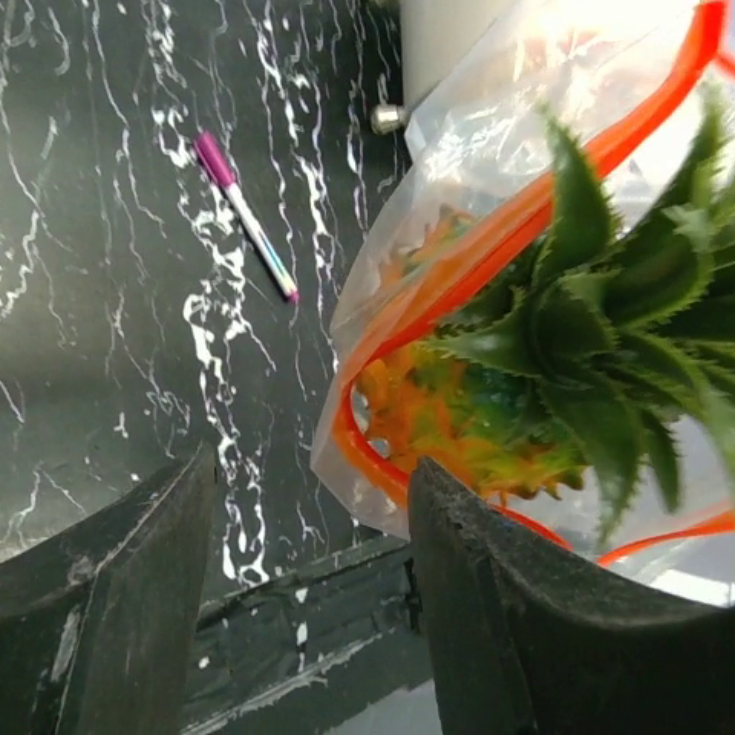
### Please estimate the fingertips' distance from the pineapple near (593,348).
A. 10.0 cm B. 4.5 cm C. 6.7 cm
C.

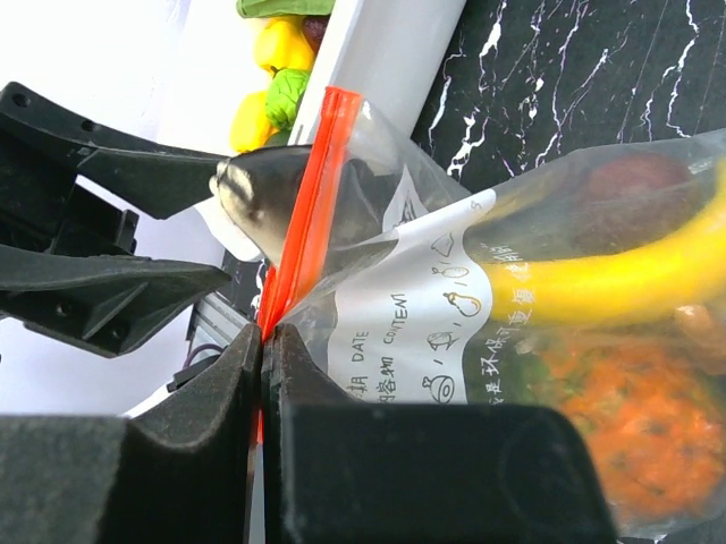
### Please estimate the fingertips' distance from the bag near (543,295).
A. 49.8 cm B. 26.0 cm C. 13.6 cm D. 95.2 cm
C.

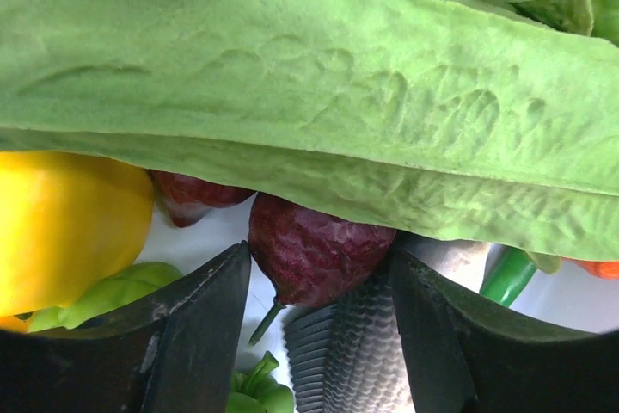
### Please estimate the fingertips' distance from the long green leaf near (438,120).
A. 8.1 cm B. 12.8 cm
A.

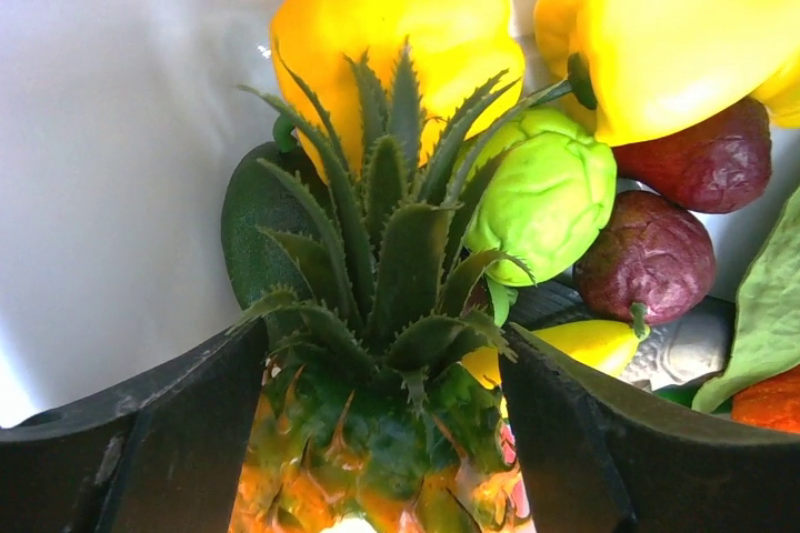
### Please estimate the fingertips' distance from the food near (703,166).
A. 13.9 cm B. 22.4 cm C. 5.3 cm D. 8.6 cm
A.

